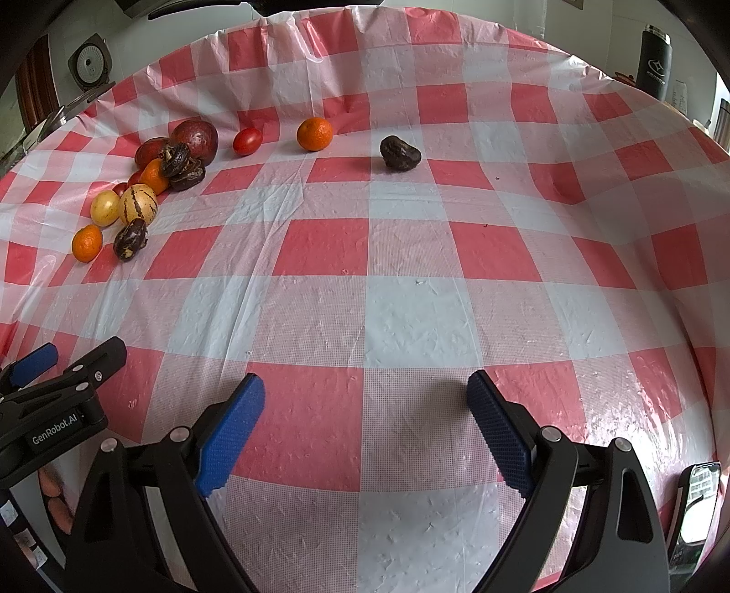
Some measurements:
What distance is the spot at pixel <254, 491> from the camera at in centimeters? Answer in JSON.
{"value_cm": 9.2}
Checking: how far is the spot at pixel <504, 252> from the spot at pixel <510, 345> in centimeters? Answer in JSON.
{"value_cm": 7.4}
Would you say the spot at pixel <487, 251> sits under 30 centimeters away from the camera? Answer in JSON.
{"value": true}
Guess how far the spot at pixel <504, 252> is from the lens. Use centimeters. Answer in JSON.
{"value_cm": 17.4}
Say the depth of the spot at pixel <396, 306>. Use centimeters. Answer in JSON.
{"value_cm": 14.8}
